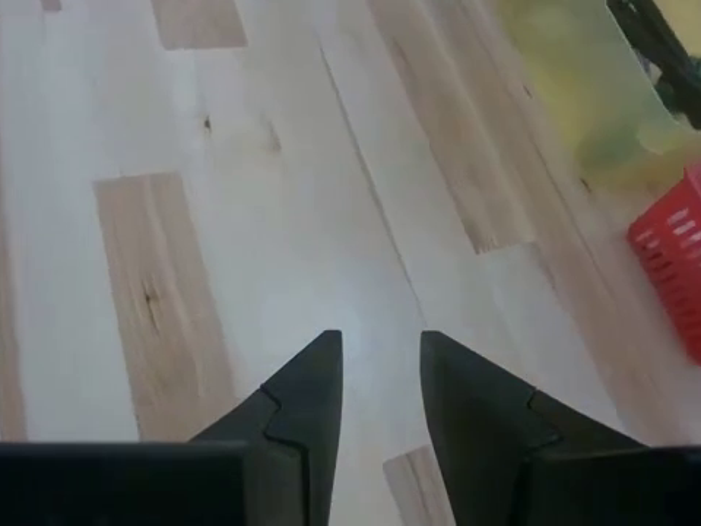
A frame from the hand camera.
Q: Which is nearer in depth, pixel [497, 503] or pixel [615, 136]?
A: Pixel [497, 503]
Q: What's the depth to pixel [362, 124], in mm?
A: 270mm
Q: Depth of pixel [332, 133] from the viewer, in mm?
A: 261mm
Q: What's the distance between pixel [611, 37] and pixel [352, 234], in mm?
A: 184mm
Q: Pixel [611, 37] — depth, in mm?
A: 266mm
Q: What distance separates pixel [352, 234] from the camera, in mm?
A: 240mm
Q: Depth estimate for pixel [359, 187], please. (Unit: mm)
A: 253mm
